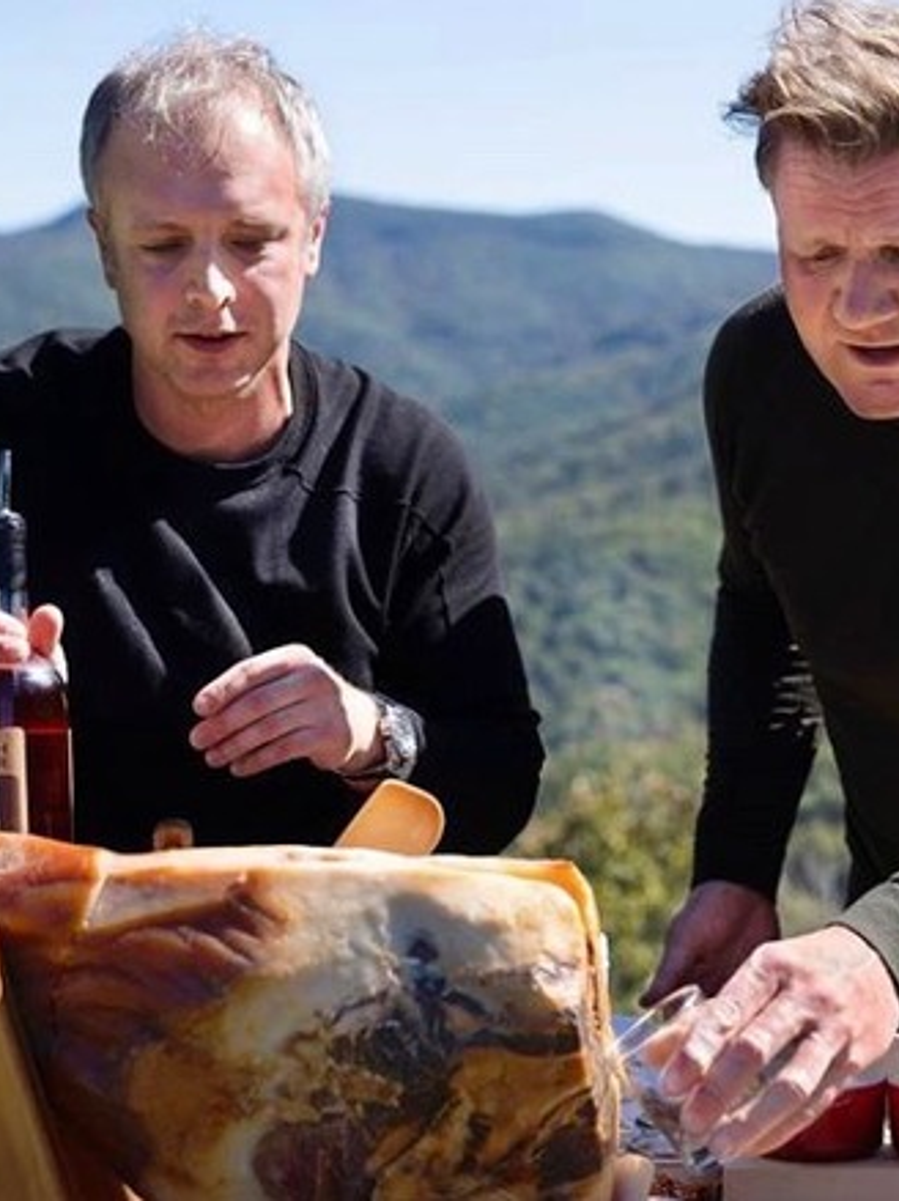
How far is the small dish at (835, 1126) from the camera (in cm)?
217.6
